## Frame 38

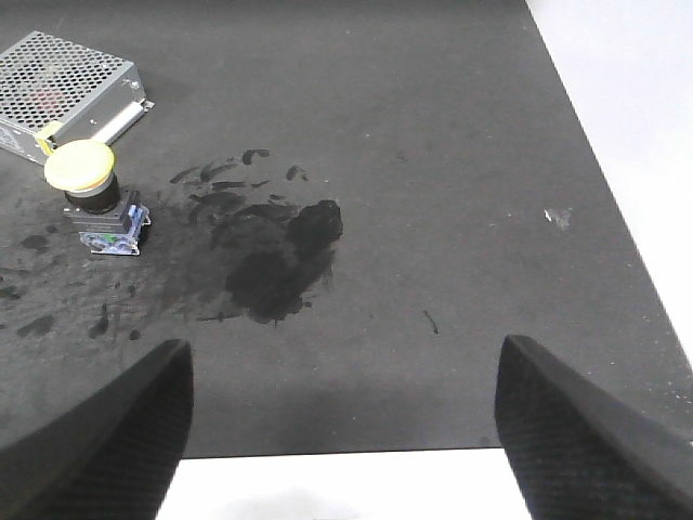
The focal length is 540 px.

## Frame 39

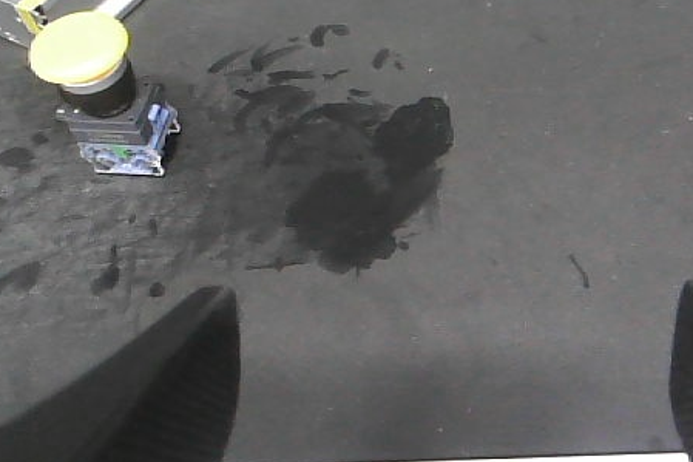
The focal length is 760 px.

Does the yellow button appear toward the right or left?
Left
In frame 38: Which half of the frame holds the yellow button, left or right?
Left
